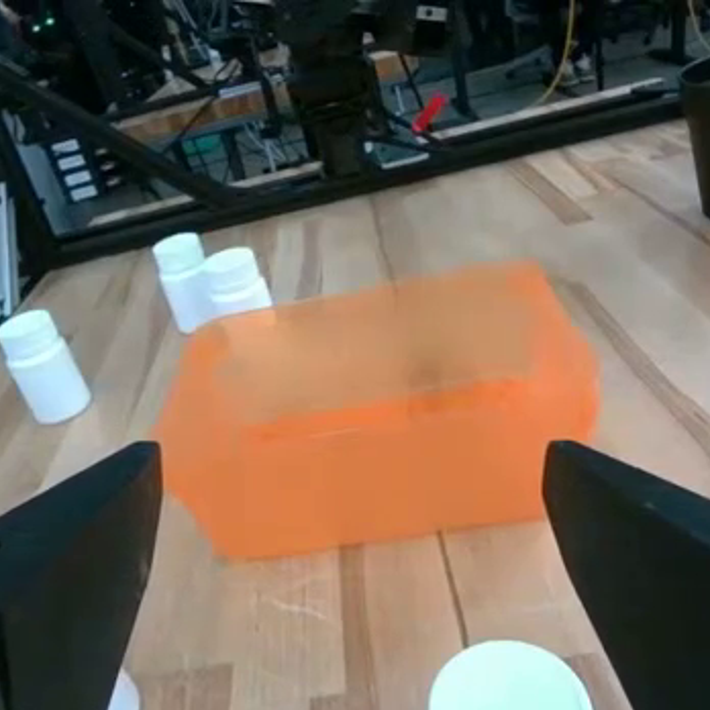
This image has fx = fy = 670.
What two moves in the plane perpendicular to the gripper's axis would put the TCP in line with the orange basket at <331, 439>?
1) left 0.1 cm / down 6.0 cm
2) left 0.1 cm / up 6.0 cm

1) left 0.1 cm / down 6.0 cm

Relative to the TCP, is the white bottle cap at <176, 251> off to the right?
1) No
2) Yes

1) No

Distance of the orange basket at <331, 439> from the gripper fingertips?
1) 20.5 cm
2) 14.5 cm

2) 14.5 cm

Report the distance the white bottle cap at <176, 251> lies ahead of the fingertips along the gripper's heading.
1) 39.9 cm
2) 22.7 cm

1) 39.9 cm

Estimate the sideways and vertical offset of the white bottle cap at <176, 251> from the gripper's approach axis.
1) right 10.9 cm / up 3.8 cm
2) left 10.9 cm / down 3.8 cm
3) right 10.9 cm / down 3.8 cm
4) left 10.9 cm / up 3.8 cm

2) left 10.9 cm / down 3.8 cm

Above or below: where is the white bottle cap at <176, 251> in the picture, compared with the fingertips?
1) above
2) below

1) above

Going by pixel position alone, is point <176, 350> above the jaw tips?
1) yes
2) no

1) yes

